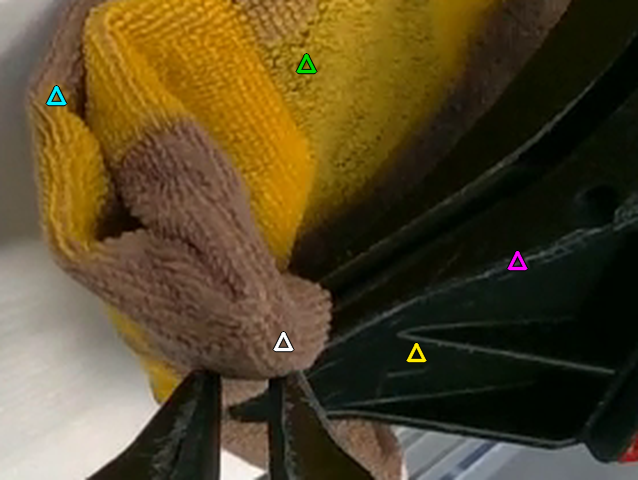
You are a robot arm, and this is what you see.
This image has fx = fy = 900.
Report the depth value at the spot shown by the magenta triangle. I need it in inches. The camera sees the spot shown by the magenta triangle at a depth of 6.7 inches.
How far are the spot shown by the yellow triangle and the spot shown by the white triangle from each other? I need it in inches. Going straight from the spot shown by the yellow triangle to the spot shown by the white triangle covers 1.8 inches.
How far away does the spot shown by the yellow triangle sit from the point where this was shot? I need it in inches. The camera is separated from the spot shown by the yellow triangle by 7.4 inches.
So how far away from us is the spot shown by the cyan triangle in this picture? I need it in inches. Measured from the camera, the spot shown by the cyan triangle is 5.6 inches away.
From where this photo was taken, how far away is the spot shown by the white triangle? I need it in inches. The distance from the camera to the spot shown by the white triangle comes out to 5.9 inches.
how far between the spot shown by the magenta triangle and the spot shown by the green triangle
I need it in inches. The 3D distance between the spot shown by the magenta triangle and the spot shown by the green triangle comes to 2.2 inches.
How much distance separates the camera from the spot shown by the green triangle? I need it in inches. The camera depth at the spot shown by the green triangle is 6.6 inches.
